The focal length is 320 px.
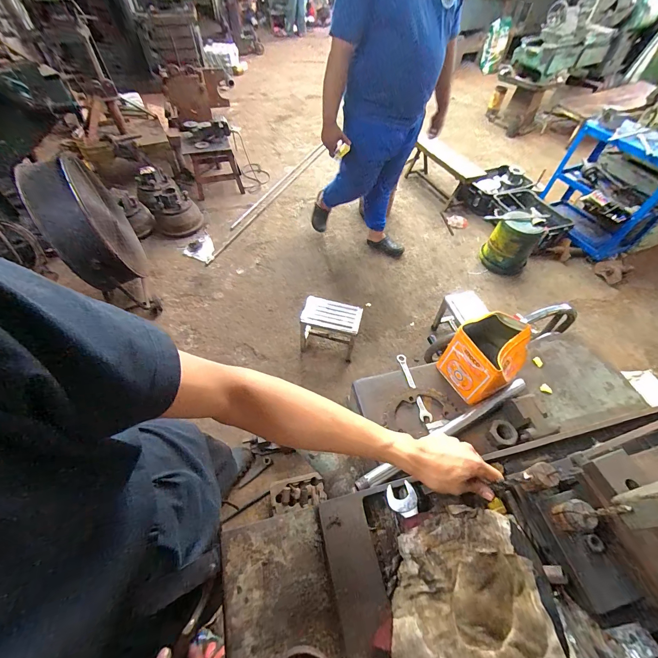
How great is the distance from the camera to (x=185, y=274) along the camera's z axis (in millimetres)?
2032

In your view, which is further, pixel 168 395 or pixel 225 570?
pixel 225 570

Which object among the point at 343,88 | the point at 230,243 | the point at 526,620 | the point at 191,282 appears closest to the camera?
the point at 526,620

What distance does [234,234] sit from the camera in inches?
85.23

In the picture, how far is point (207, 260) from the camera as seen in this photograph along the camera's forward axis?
2002 mm

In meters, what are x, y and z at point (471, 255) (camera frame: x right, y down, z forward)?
(0.995, -0.514, 2.204)

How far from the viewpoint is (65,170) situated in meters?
1.27

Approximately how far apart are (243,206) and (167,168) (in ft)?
2.00

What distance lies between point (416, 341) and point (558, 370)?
106.7cm

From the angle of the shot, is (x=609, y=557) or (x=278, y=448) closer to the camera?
(x=609, y=557)

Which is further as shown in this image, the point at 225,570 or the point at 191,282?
the point at 191,282

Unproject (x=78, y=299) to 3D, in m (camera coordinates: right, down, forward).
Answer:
(-0.182, -0.022, 0.229)

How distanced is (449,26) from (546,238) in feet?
4.69

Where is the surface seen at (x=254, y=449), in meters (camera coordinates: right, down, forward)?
(-0.324, 0.526, 1.381)

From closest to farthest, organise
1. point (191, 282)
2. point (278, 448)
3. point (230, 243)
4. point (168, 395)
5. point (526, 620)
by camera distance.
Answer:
point (168, 395)
point (526, 620)
point (278, 448)
point (191, 282)
point (230, 243)

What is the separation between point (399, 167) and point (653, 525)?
6.504ft

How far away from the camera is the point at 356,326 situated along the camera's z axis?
1531 millimetres

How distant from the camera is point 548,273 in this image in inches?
85.02

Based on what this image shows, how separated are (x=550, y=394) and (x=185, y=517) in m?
0.72

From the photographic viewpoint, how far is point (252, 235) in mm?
2209

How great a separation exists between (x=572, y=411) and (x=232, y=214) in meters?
2.41

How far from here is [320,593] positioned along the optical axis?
1.331 ft

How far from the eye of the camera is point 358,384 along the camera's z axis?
665 mm
